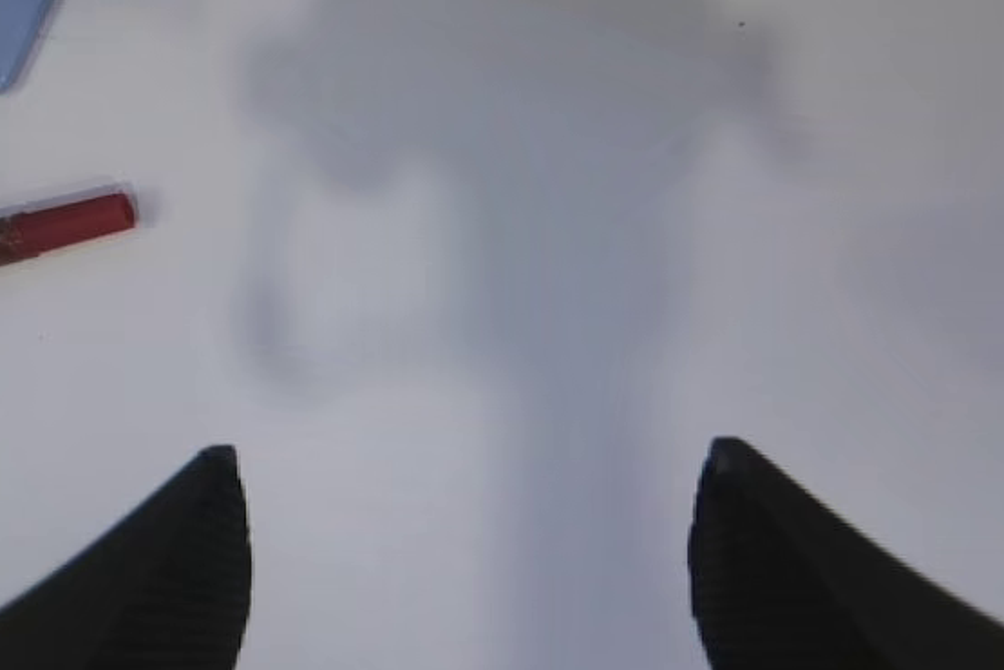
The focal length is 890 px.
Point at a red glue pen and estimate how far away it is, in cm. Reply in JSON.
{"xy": [13, 236], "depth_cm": 26.4}
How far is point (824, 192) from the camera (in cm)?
29.1
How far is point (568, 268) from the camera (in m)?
0.288
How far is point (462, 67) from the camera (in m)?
0.279
